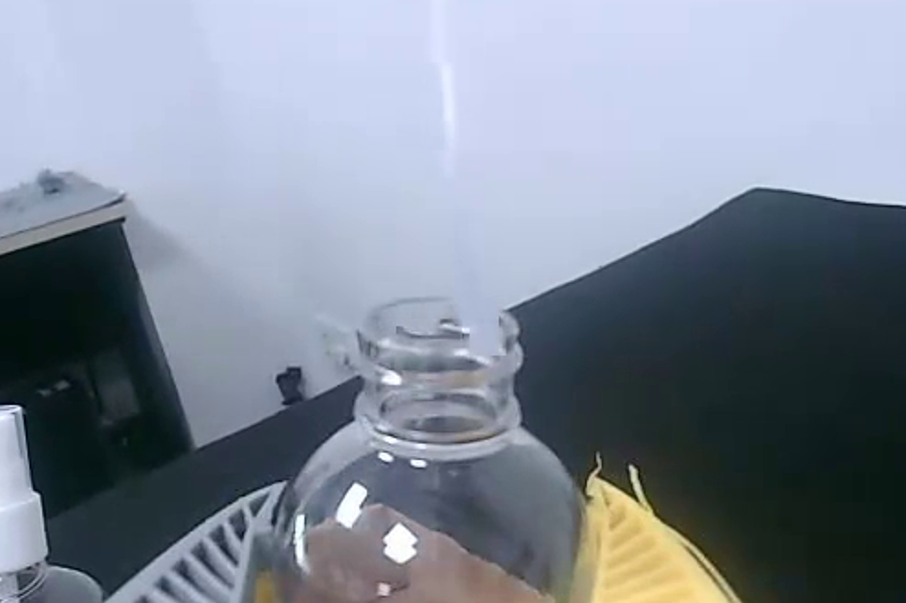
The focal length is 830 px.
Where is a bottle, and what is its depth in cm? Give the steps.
Pixel: (431, 570)
Edges: (274, 547), (580, 547)
Size in the image = 580 - 274 = 306 px
True size: about 4.1 cm
Distance = focal length * true size / size in the image = 830 * 4.1 / 306 = 11.1 cm
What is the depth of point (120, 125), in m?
1.59
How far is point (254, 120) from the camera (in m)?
1.49
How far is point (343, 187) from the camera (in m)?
1.34
